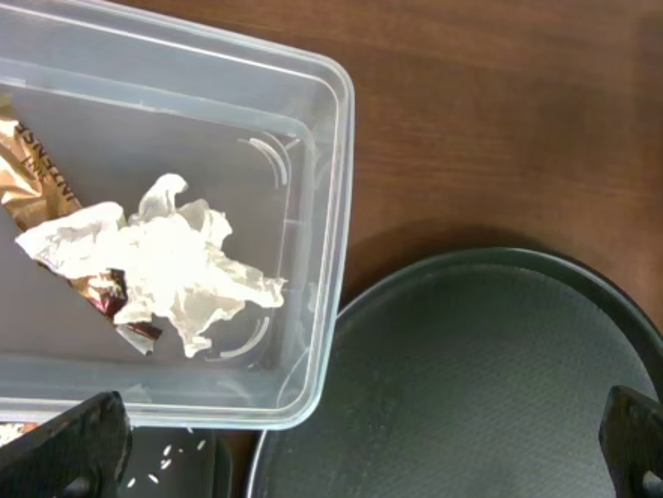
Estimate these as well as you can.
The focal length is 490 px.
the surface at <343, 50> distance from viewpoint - 370 millimetres
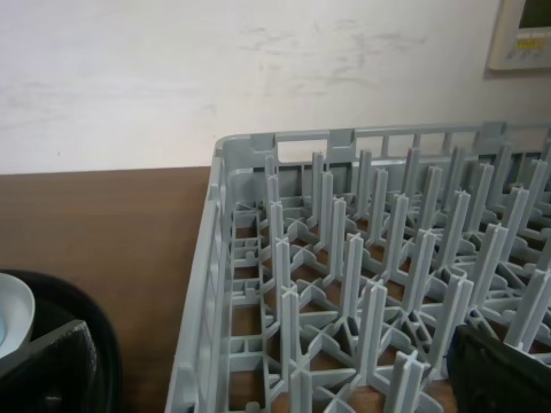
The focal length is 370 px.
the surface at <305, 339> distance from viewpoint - 289 millimetres
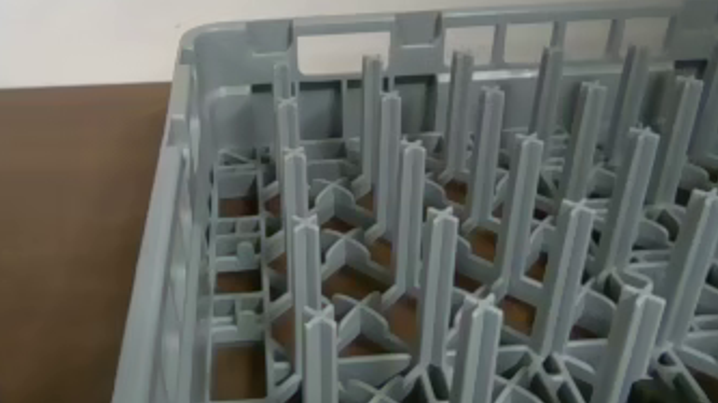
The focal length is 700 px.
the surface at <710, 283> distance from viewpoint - 374 millimetres
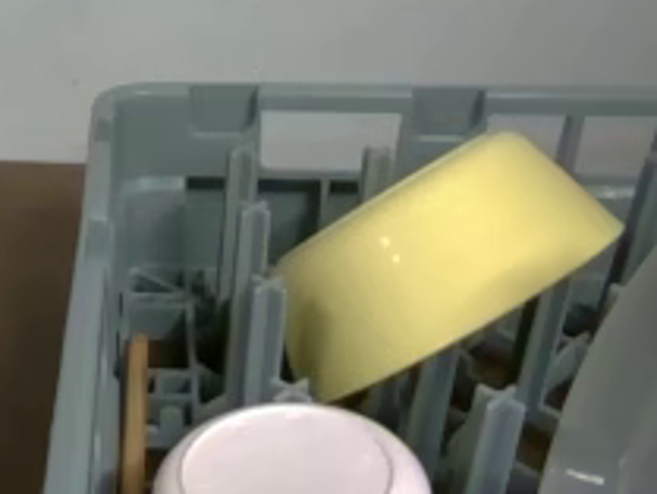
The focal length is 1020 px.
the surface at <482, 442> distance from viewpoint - 276 millimetres
